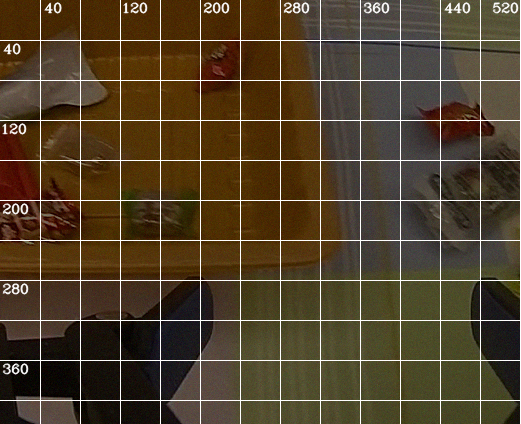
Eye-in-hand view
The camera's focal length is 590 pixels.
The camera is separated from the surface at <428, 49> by 0.401 m.
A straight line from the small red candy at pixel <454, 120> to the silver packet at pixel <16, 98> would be 0.264 m long.
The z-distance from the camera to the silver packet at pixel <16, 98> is 0.325 m.
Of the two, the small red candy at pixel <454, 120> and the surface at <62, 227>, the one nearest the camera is the surface at <62, 227>.
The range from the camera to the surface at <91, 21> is 0.360 m.
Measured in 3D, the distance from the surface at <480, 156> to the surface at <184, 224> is 0.172 m.
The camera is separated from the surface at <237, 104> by 0.363 m.
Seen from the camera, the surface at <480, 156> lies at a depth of 0.325 m.
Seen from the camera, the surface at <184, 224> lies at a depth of 0.307 m.
